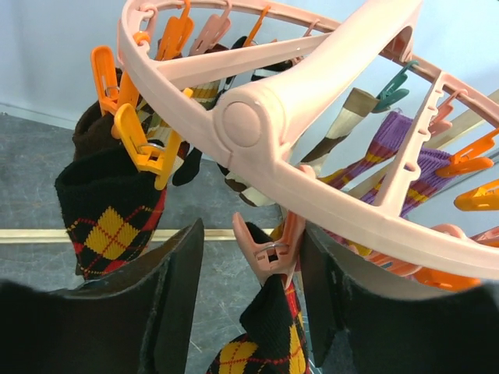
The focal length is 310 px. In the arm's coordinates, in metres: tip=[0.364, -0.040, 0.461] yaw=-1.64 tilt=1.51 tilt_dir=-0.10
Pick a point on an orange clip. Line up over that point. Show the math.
Orange clip: at (465, 163)
Spot straight below the gripper: (250, 226)
Gap right in the picture: about 0.221 m
Gap up in the picture: about 0.115 m
Picture right, in the arm's axes = (cos(yaw), sin(yaw)) = (cos(-1.64), sin(-1.64)) = (-0.069, -0.998)
Picture up, in the arm's axes = (-sin(yaw), cos(yaw)) = (0.998, -0.069)
Move = gap right * picture right + gap up * picture up = 0.221 * (-0.069, -0.998) + 0.115 * (0.998, -0.069) = (0.100, -0.228) m
Target = tip + move = (0.364, -0.040) + (0.100, -0.228) = (0.464, -0.268) m
Distance to move = sqrt(0.100^2 + (-0.228)^2) = 0.249 m
Lined up already (within 0.02 m)? 0.249 >= 0.02, so no
